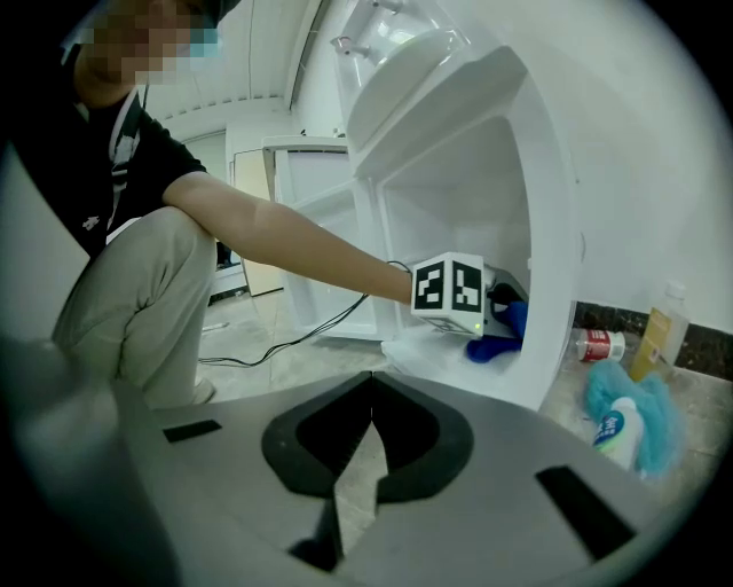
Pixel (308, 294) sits 49.6 centimetres from the camera.
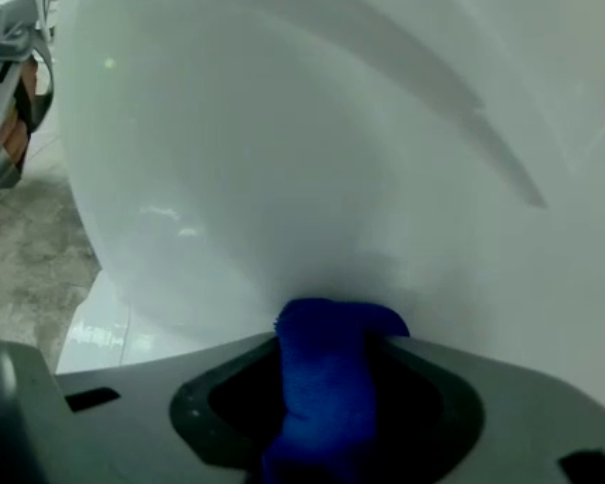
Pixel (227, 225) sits 8.6 centimetres from the camera.
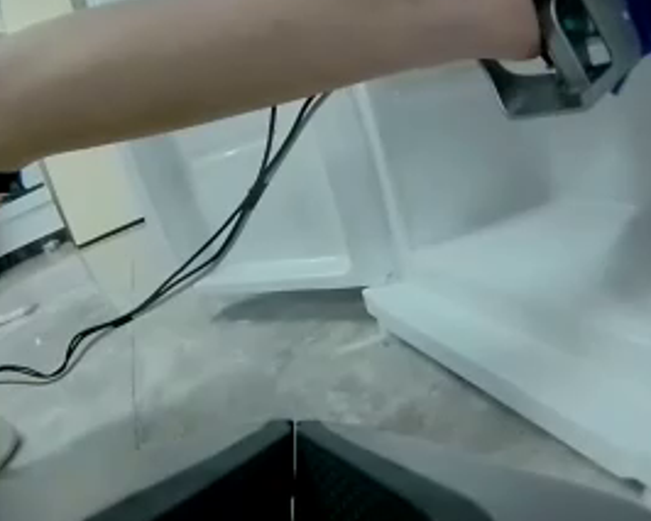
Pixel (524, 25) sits 13.8 centimetres from the camera.
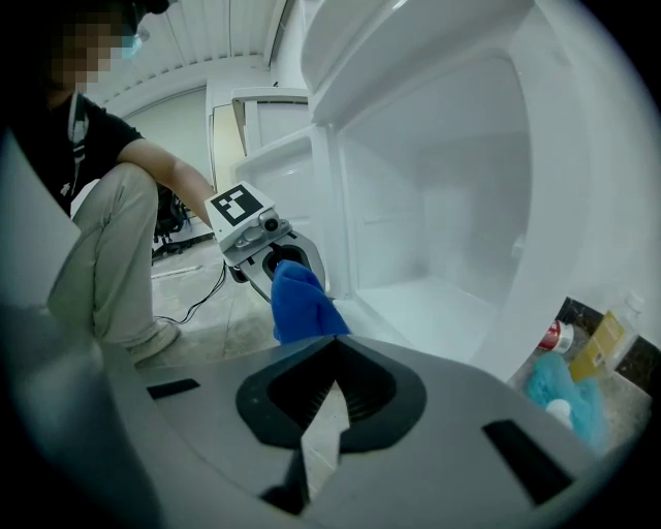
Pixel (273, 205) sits 20.1 centimetres from the camera.
